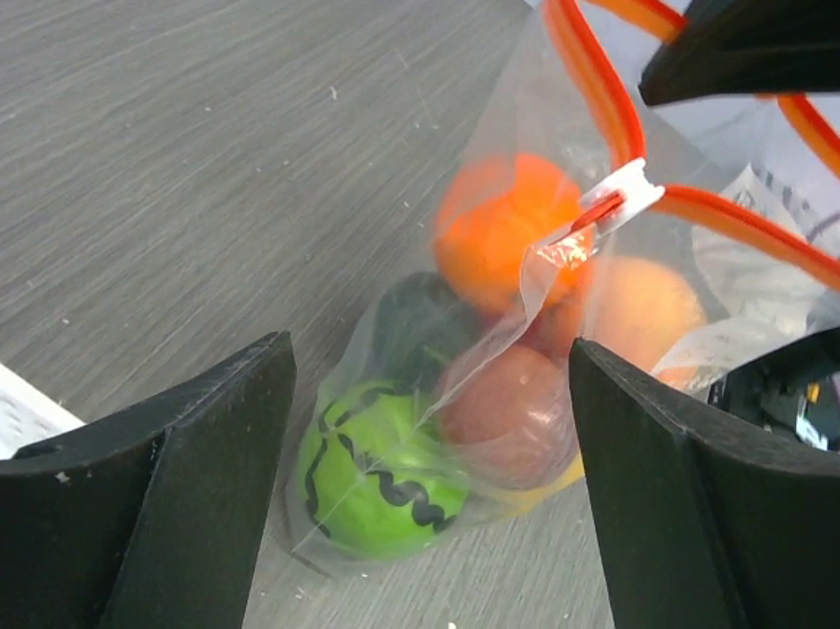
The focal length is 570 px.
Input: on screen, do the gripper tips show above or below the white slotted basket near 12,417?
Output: Above.
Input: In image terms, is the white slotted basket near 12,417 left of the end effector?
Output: Yep.
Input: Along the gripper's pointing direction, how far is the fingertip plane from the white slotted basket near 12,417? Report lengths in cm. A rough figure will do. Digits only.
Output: 1
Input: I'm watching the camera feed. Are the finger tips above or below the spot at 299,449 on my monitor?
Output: Above.
